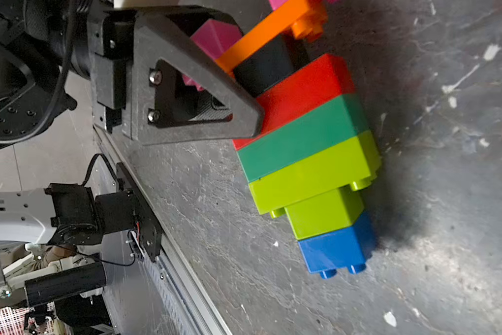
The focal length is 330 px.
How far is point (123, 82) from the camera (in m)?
0.20
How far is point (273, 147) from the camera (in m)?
0.18
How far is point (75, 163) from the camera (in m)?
0.82
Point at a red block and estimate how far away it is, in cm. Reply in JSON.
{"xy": [321, 82], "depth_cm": 16.1}
